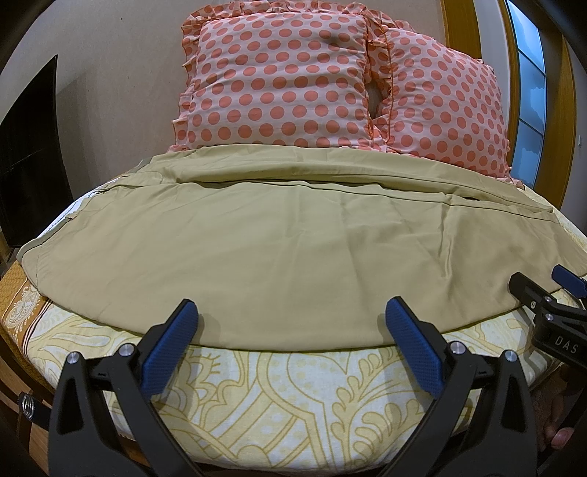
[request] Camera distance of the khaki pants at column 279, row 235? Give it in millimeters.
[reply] About 179 mm from the camera.
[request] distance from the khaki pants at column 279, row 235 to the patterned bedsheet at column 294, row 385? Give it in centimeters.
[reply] About 11.7 cm.
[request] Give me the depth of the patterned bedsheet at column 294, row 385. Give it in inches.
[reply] Roughly 3.3 in from the viewpoint.
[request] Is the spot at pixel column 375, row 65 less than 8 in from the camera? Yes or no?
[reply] No.
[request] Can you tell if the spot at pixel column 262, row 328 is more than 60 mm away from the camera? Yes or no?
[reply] Yes.
